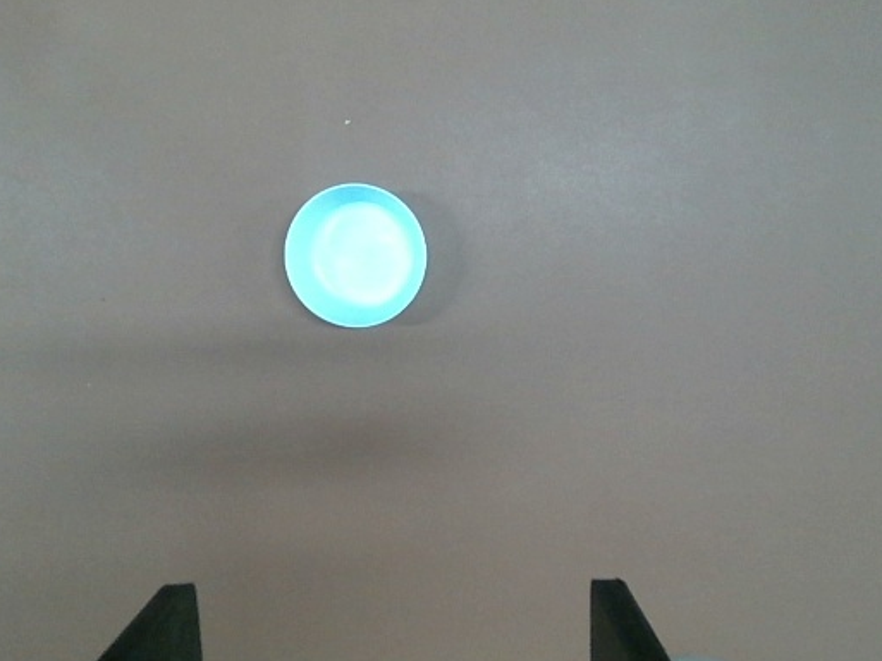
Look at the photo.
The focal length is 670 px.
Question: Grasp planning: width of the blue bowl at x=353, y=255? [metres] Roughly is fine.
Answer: Probably around 0.12 m.

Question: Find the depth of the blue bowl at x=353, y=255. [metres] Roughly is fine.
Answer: The camera is 0.60 m from the blue bowl at x=353, y=255.

